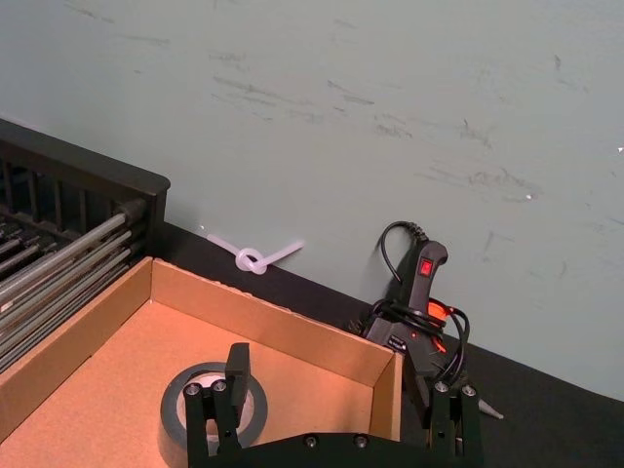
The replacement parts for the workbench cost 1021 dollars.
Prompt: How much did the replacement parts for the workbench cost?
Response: 1021 dollars

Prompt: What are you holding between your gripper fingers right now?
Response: Nothing

Prompt: Tell me the distance from the viewpoint to the brown box at 293,327. I need it in mm. No need to be exact. Return JSON.
Response: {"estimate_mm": 287}

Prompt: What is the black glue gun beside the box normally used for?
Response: It is used to melt glue sticks and apply hot glue to join things together.

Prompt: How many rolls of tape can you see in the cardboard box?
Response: There is one roll of tape in the box.

